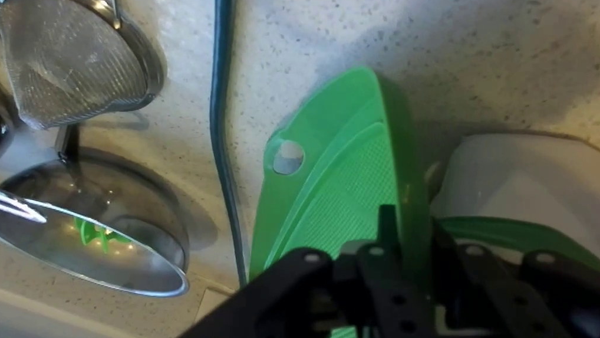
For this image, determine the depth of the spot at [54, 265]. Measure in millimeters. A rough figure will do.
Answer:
approx. 454 millimetres
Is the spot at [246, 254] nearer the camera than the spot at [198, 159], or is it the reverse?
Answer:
the spot at [198, 159]
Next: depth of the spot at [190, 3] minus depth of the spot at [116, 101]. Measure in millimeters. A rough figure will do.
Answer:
approx. -36 millimetres
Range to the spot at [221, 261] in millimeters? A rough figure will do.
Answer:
approx. 525 millimetres
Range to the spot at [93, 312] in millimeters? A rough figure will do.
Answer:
approx. 530 millimetres
